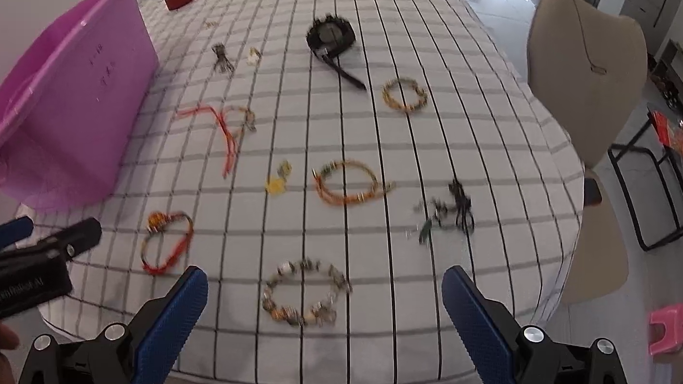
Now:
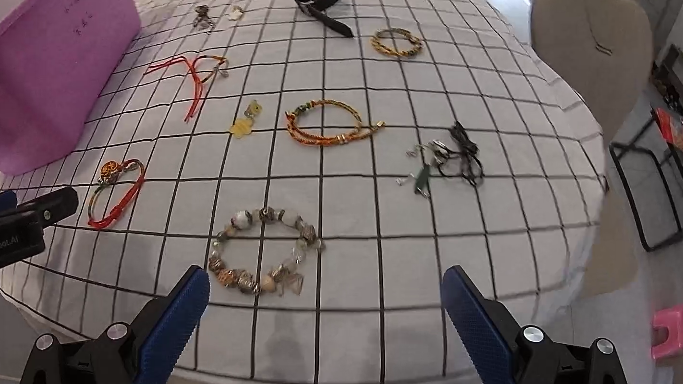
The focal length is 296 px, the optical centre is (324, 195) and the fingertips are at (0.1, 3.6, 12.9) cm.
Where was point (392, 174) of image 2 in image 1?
[402, 226]
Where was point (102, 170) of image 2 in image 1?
[149, 220]
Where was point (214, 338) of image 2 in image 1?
[270, 359]
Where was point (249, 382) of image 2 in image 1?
out of view
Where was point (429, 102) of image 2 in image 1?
[433, 158]
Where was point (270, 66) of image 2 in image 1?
[293, 121]
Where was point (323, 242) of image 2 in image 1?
[351, 286]
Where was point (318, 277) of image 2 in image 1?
[347, 311]
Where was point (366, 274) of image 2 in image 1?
[383, 308]
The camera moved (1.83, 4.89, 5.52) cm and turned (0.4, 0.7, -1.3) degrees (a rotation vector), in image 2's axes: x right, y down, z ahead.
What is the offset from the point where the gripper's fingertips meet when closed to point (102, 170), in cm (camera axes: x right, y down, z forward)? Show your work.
In image 1: (149, 220)
Lens distortion: too large to triangulate
Estimated depth ≈ 22.1 cm
Right of the camera ≈ -21.0 cm
Down from the camera ≈ -2.3 cm
Offset = (right, down, depth) - fingertips = (-21.0, -2.3, 22.1) - (0.1, 3.6, 12.9) = (-21.1, -5.9, 9.2) cm
Between the fingers? no
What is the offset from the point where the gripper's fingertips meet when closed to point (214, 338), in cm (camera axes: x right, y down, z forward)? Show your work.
In image 1: (270, 359)
Lens distortion: too large to triangulate
Estimated depth ≈ 16.2 cm
Right of the camera ≈ -7.0 cm
Down from the camera ≈ 9.0 cm
Offset = (right, down, depth) - fingertips = (-7.0, 9.0, 16.2) - (0.1, 3.6, 12.9) = (-7.1, 5.4, 3.3) cm
Between the fingers? no
